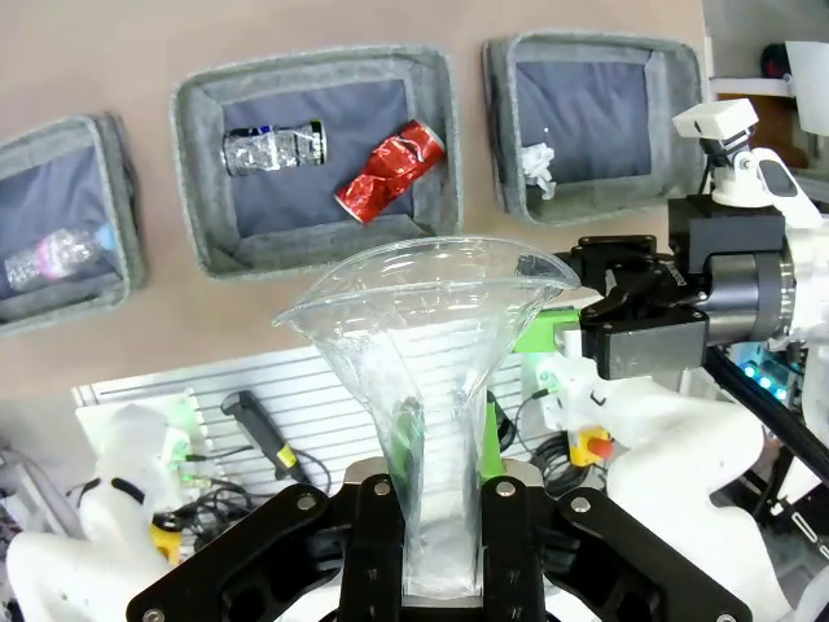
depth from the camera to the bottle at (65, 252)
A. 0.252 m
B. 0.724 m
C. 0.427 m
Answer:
C
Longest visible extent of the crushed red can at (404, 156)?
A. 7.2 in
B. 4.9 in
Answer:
B
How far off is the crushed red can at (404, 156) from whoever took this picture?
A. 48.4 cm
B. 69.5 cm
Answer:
A
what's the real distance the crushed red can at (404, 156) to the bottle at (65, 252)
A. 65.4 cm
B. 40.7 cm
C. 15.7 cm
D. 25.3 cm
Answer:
B
